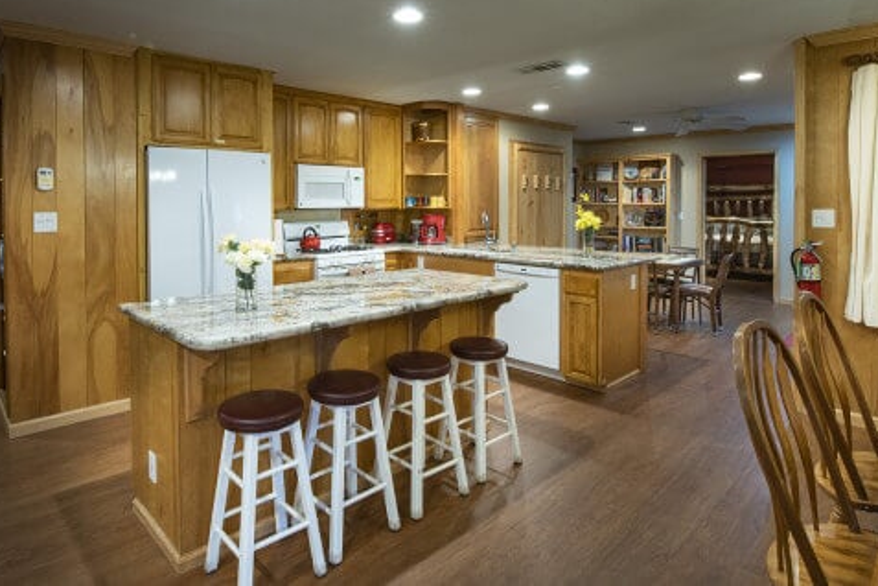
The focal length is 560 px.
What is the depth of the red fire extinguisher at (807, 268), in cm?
339.5
